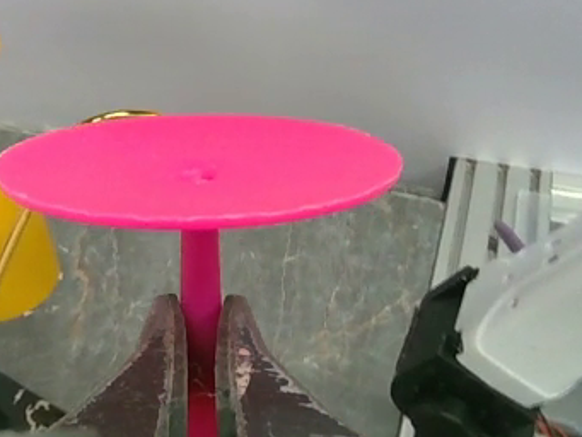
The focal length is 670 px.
- What depth does the camera see the surface at (446, 403) at, in inches? No need to be exact.
- 14 inches
- Report the depth value at the surface at (512, 222). I need it in inches. No need to be exact.
- 25 inches
- The surface at (110, 93): how much farther than the surface at (415, 251), in inches? No need to be exact.
- 6 inches
